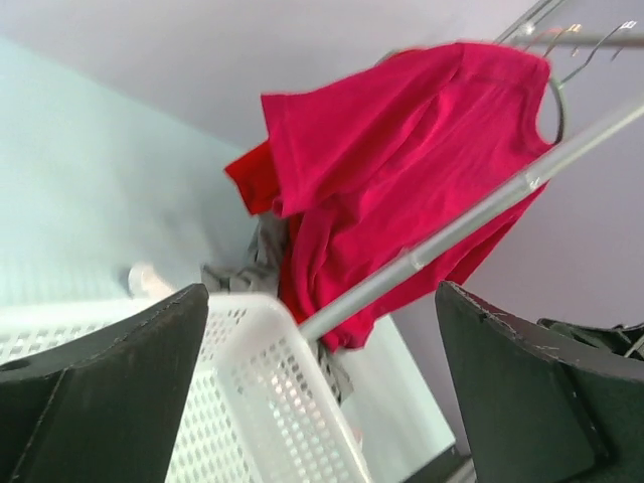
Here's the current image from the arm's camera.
1. Is the spot at (220, 446) less than 26 centimetres out from the lens?
(A) No
(B) Yes
A
2. Determine whether the spot at (471, 409) or the spot at (346, 16) is closer to the camera.
(A) the spot at (471, 409)
(B) the spot at (346, 16)
A
3. Report the depth difference of the spot at (511, 291) with respect to the spot at (283, 361).
(A) 10.1 centimetres
(B) 39.9 centimetres
(C) 20.1 centimetres
(D) 79.0 centimetres
B
4. camera to the spot at (32, 411) distance pls
(A) 23.4 centimetres
(B) 6.0 centimetres
(C) 9.5 centimetres
(D) 14.9 centimetres
B
5. Estimate how far from the lens the spot at (49, 363) is.
(A) 7.5 centimetres
(B) 13.0 centimetres
A
